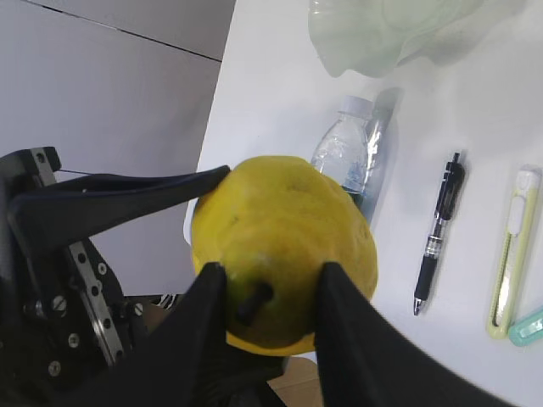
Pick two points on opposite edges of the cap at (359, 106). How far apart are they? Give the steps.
Real size: about 3.5 cm
Edge pixels: (342, 102), (372, 110)
Size in pixels = sqrt((372 - 342)^2 + (110 - 102)^2) = 31 px
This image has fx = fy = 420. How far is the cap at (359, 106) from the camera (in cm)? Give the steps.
Distance from the camera = focal length * real size / size in pixels = 420 * 3.5 / 31 = 47.4 cm
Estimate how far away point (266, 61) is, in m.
0.672
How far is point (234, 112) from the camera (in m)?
0.749
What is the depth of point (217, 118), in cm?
81.0
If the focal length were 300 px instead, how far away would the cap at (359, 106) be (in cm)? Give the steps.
Distance from the camera = focal length * real size / size in pixels = 300 * 3.5 / 31 = 33.9 cm
